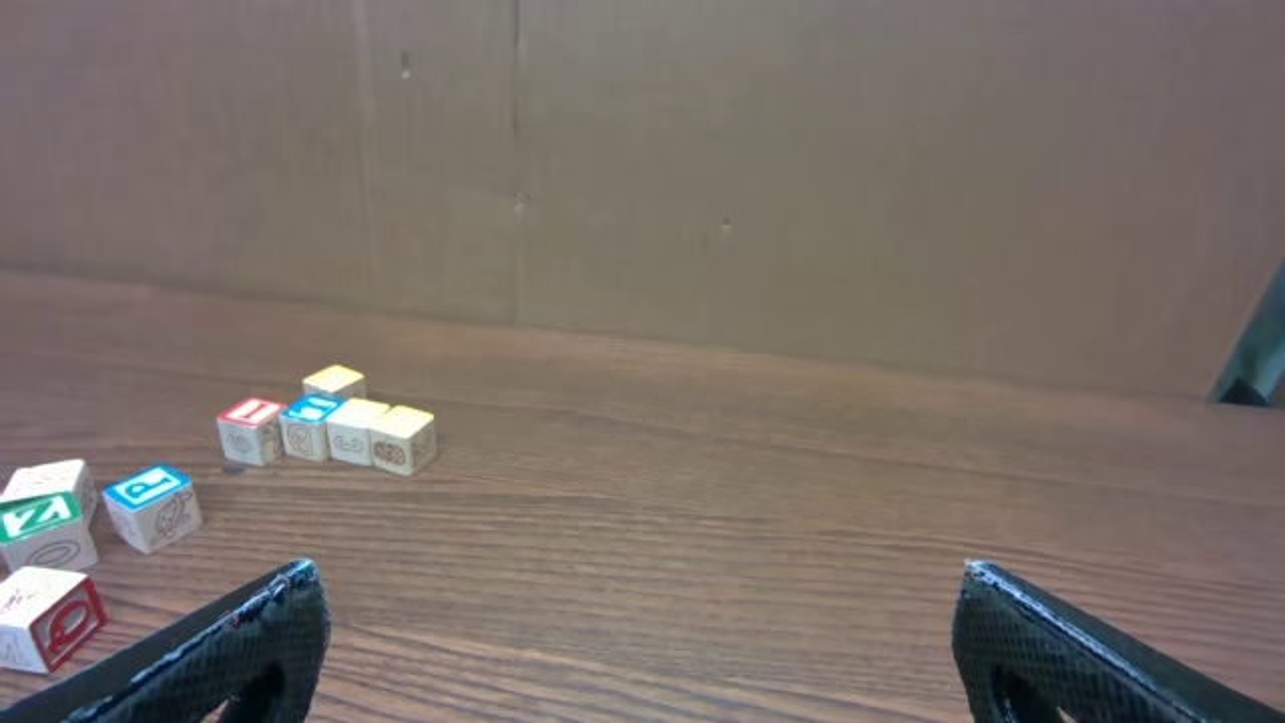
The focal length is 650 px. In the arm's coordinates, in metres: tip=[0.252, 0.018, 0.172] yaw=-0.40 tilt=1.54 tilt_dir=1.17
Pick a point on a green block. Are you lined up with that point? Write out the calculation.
Green block: at (43, 527)
Spot straight below the gripper: below the picture
Offset right in the picture ~ -0.275 m
Offset up in the picture ~ 0.170 m
Picture right, in the arm's axes = (cos(yaw), sin(yaw)) = (cos(-0.40), sin(-0.40)) = (0.921, -0.389)
Picture up, in the arm's axes = (-sin(yaw), cos(yaw)) = (0.389, 0.921)
Move = offset right * picture right + offset up * picture up = -0.275 * (0.921, -0.389) + 0.170 * (0.389, 0.921) = (-0.187, 0.264) m
Goal = tip + move = (0.252, 0.018) + (-0.187, 0.264) = (0.065, 0.282) m
Length of the move = sqrt((-0.187)**2 + 0.264**2) = 0.324 m
Lined up (within 0.02 m)? 0.324 >= 0.02, so no
